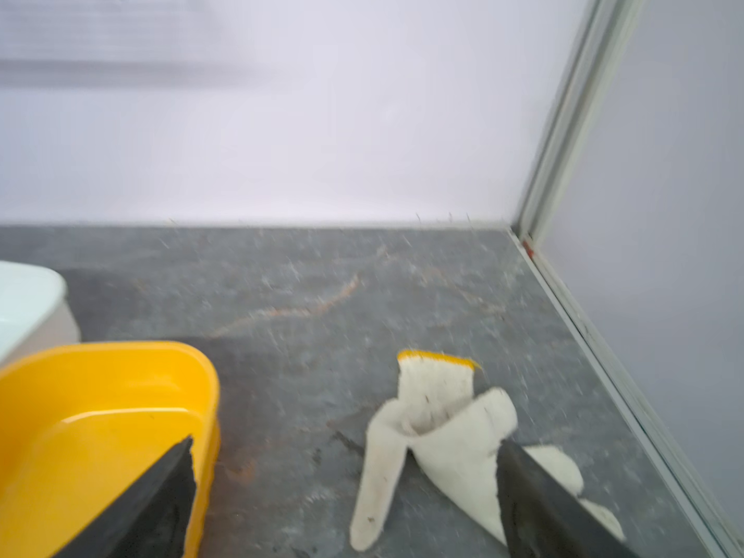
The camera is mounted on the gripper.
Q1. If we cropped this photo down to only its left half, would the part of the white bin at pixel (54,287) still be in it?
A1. Yes

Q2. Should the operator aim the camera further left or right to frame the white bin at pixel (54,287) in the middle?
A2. Left

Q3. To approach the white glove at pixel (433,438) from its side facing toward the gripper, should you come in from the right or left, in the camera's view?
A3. Left

